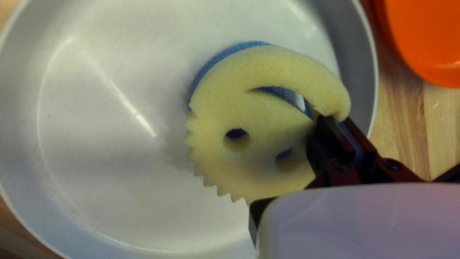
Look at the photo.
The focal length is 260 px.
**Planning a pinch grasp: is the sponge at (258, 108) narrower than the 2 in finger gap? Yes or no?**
no

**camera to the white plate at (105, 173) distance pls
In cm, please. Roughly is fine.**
Close to 18 cm.

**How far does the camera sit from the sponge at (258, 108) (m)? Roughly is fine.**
The camera is 0.14 m from the sponge at (258, 108).

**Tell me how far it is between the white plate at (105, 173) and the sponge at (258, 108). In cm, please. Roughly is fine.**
That's roughly 12 cm.

